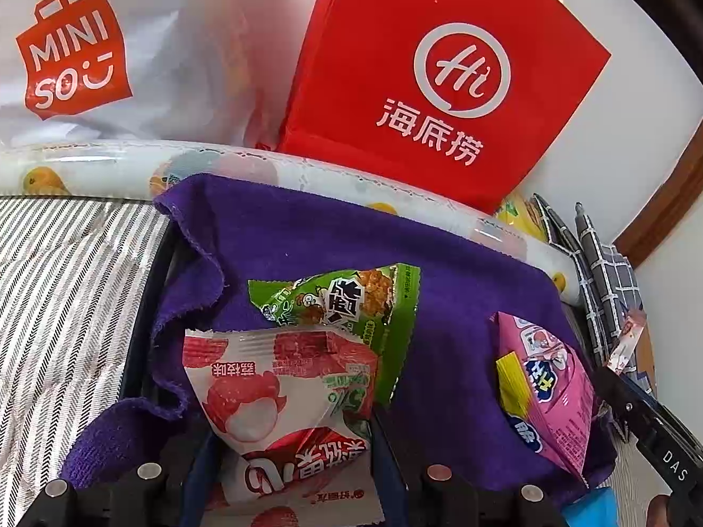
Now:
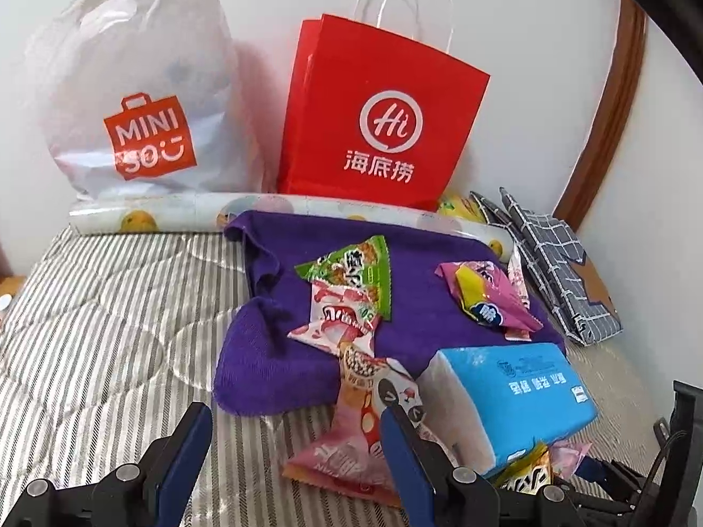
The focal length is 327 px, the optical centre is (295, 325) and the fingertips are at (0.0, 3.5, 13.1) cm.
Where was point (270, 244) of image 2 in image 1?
[227, 237]
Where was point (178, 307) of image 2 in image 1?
[48, 347]
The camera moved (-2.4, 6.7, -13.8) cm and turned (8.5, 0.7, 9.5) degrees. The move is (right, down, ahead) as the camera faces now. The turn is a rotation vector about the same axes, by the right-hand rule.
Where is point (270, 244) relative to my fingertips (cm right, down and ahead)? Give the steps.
Match in image 1: (227, 237)
Lens distortion: small
Corrected for the turn = (227, 237) rotated by (-8.5, -0.7, -9.5) degrees = (215, 299)
Parallax in x = 215 − 270 = -55 px
Pixels from centre = 215 − 295 = -80 px
Depth = (focal length × move right − pixels from centre × move ahead) / parallax = (327 × (-2.4) − (-80) × (-13.8)) / (-55) = (-784.8 − 1104) / (-55) = -1888.8 / (-55) = 34.3 cm
Right of the camera ≈ -2.7 cm
Down from the camera ≈ -8.8 cm
Offset = (right, down, depth) − fingertips = (-2.7, -8.8, 34.3) − (0.0, 3.5, 13.1) = (-2.7, -12.3, 21.2) cm
Between the fingers? no
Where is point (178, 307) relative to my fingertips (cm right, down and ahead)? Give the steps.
Match in image 1: (48, 347)
Lens distortion: too large to triangulate
Depth by eye ≈ 26.5 cm
Right of the camera ≈ -10.0 cm
Down from the camera ≈ -1.5 cm
Offset = (right, down, depth) − fingertips = (-10.0, -1.5, 26.5) − (0.0, 3.5, 13.1) = (-10.0, -5.0, 13.4) cm
Between the fingers? no
